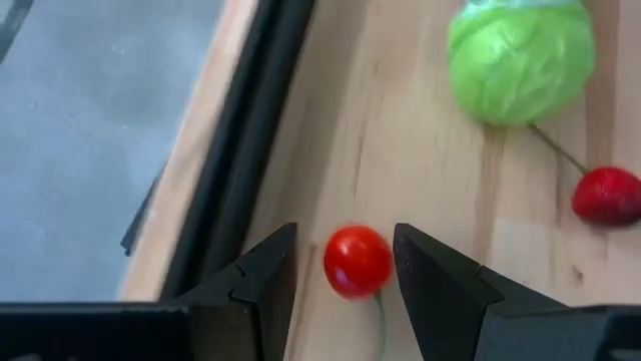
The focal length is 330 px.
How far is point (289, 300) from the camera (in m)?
0.089
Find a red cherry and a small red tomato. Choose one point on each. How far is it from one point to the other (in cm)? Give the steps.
Red cherry: at (606, 199), depth ≈ 11.3 cm
Small red tomato: at (357, 261), depth ≈ 10.7 cm
Gap in the image plane ≈ 9.1 cm
Depth gap = 11.3 - 10.7 = 0.6 cm
Straight-line distance = √(gap in the image plane² + depth gap²) = √(9.1² + 0.6²) = 9.1 cm
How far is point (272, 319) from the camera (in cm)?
7.0
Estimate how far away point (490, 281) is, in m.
0.067
